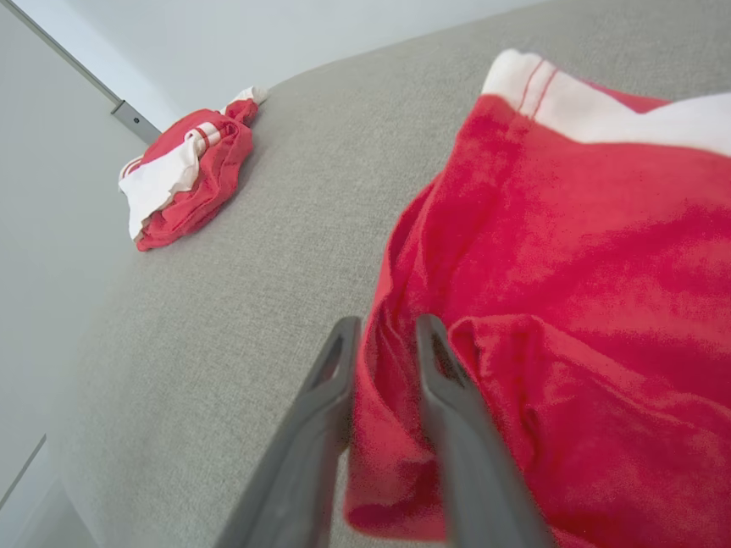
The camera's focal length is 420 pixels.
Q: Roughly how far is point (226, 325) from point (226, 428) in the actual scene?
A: around 7 centimetres
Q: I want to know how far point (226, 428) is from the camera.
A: around 22 centimetres
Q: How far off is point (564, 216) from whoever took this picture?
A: around 12 centimetres
